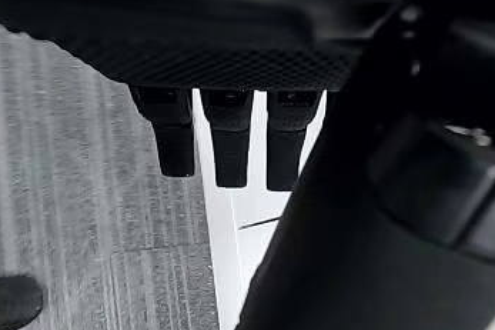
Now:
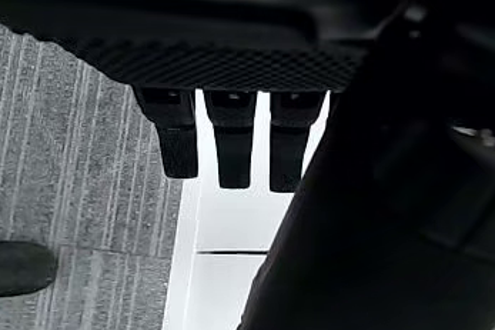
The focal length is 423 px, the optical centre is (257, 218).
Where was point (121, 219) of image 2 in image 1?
[157, 216]
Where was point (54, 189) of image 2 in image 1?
[92, 202]
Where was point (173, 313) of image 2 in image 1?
[227, 289]
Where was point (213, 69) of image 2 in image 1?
on the gripper
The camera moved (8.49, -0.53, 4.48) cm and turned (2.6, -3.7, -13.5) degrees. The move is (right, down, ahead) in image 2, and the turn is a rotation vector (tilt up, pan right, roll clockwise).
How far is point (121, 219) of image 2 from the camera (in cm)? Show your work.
Match in image 1: (157, 216)
Lens distortion: small
Without the rotation = (157, 216) rotated by (-2.6, 3.7, 13.5) degrees = (186, 215)
Disparity in x = 186 - 121 = 65 px
Pixels from centre = 186 - 257 = -71 px
Depth = (focal length * move right - pixels from centre * move ahead) / disparity = (423 * 8.49 - (-71) * 4.48) / 65 = (3591.27 - (-318.08)) / 65 = 3909.35 / 65 = 60.1 cm
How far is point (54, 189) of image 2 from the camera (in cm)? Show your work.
Match in image 1: (92, 202)
Lens distortion: small
Without the rotation = (92, 202) rotated by (-2.6, 3.7, 13.5) degrees = (129, 187)
Disparity in x = 129 - 54 = 75 px
Pixels from centre = 129 - 257 = -128 px
Depth = (focal length * move right - pixels from centre * move ahead) / disparity = (423 * 8.49 - (-128) * 4.48) / 75 = (3591.27 - (-573.44)) / 75 = 4164.71 / 75 = 55.5 cm
